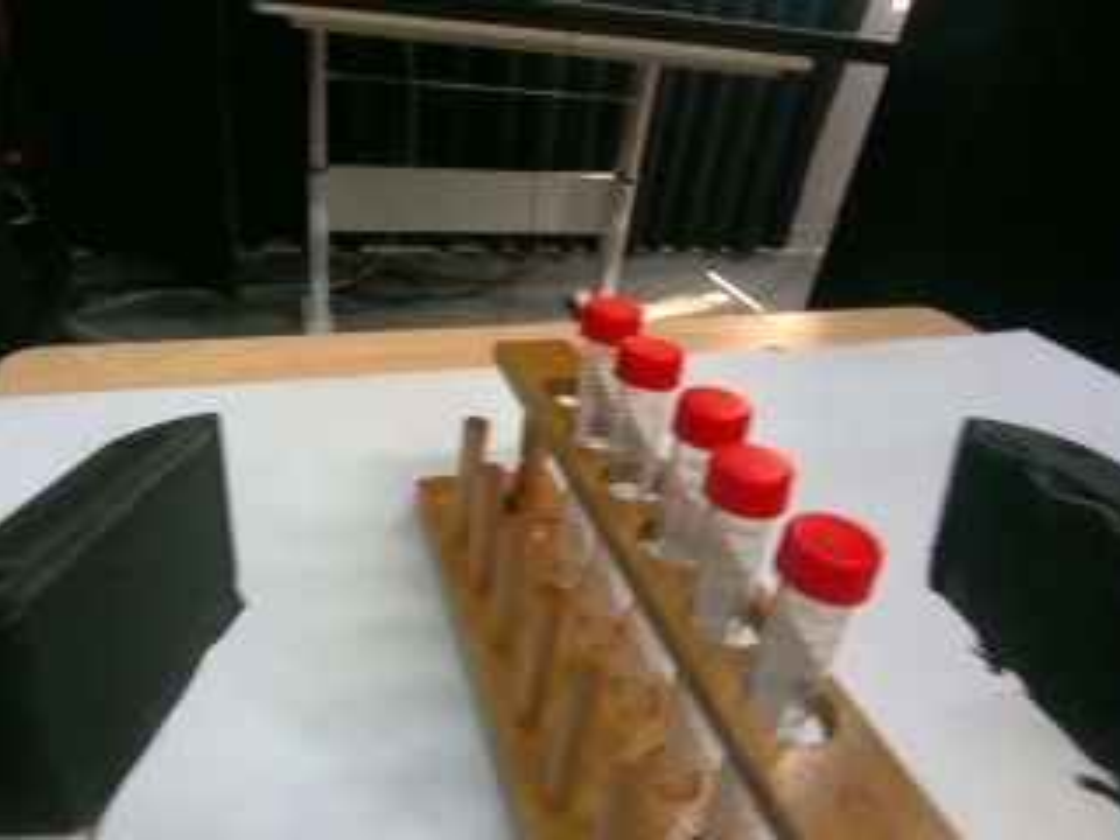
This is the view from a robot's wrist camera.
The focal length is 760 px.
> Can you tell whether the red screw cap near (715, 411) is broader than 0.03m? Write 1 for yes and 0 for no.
0
